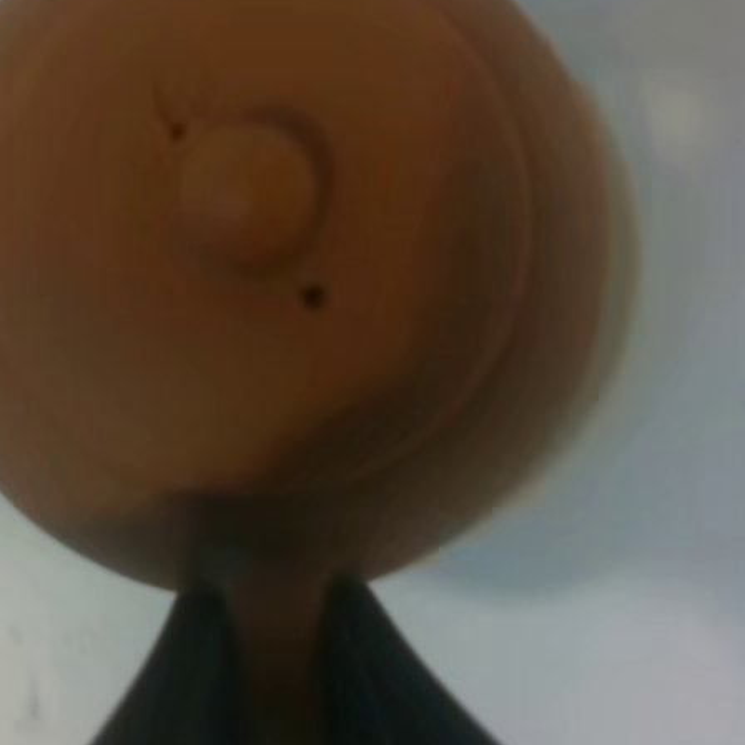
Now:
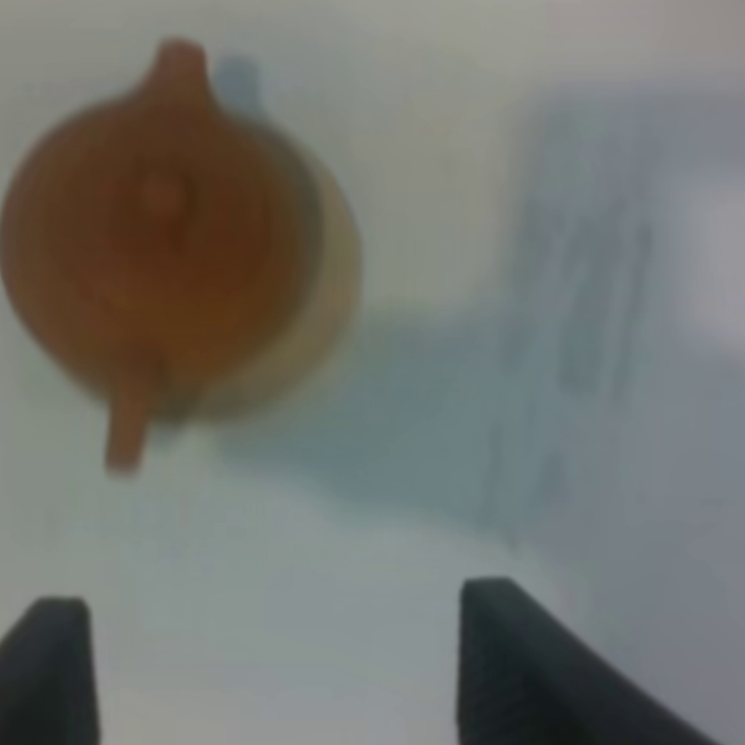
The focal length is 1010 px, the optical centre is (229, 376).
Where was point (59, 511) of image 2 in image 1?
[66, 726]
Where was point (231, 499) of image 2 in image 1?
hidden
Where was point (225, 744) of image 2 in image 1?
out of view
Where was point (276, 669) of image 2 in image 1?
out of view
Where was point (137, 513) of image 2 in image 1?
hidden
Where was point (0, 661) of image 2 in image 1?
on the gripper
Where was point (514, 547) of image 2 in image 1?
out of view
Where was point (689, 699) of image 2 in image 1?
out of view
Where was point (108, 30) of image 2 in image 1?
out of view
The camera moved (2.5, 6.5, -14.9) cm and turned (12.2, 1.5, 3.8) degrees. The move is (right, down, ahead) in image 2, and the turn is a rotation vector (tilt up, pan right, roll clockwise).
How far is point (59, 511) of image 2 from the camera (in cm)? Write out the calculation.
In image 1: (66, 726)
Lens distortion: small
Corrected for the turn = (66, 726) rotated by (-12.2, -1.5, -3.8) degrees = (54, 1005)
Shift in y = 1005 - 511 = 494 px
Pixels from centre = 1005 - 376 = 629 px
Depth = (focal length × move down - pixels from centre × move ahead) / shift = (1010 × 6.5 - 629 × (-14.9)) / 494 = (6565 - (-9372.1)) / 494 = 15937.1 / 494 = 32.3 cm
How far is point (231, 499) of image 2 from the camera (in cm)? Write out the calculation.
In image 1: hidden, so can't triangulate
Depth by eye ≈ 32.7 cm
